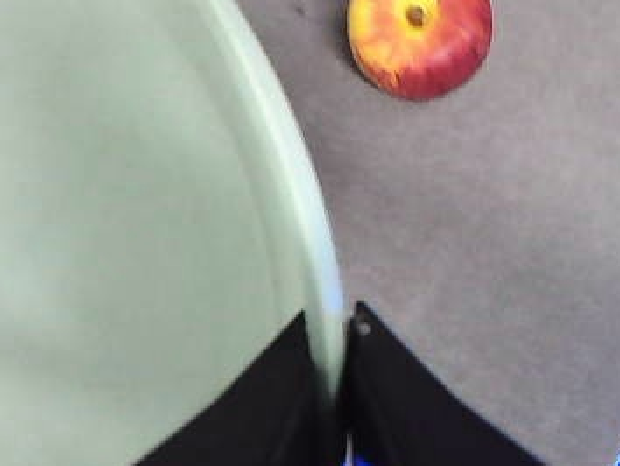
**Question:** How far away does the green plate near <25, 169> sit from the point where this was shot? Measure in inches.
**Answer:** 7.2 in

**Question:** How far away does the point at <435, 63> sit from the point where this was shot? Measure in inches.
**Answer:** 14.7 in

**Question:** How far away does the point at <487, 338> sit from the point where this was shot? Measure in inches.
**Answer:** 15.4 in

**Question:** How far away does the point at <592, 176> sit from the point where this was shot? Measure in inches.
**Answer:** 15.6 in

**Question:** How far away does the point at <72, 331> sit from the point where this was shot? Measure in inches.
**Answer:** 7.5 in

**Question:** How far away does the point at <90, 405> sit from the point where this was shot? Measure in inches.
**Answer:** 7.5 in

